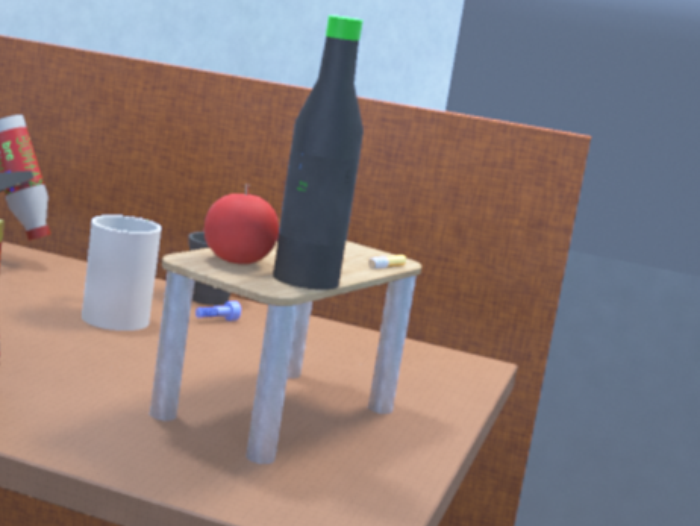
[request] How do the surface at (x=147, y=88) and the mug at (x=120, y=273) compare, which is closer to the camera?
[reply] the mug at (x=120, y=273)
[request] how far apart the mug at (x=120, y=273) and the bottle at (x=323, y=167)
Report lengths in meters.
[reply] 0.39m
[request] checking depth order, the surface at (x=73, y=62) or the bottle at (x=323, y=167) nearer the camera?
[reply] the bottle at (x=323, y=167)
